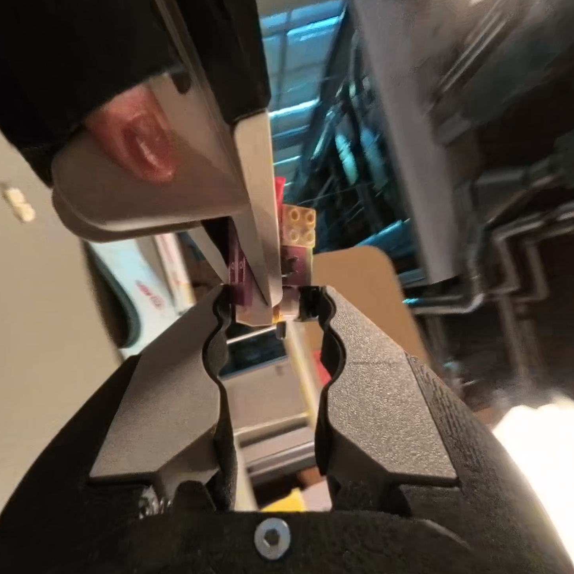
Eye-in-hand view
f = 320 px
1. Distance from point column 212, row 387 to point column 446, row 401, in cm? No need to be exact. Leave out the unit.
6
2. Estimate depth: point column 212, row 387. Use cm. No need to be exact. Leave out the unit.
8
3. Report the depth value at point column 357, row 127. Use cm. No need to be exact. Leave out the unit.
446
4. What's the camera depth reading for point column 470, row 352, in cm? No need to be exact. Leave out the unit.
354
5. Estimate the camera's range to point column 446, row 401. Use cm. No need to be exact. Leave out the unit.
8
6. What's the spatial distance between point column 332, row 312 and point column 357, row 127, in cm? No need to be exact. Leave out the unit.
488
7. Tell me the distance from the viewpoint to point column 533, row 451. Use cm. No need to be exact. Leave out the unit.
68
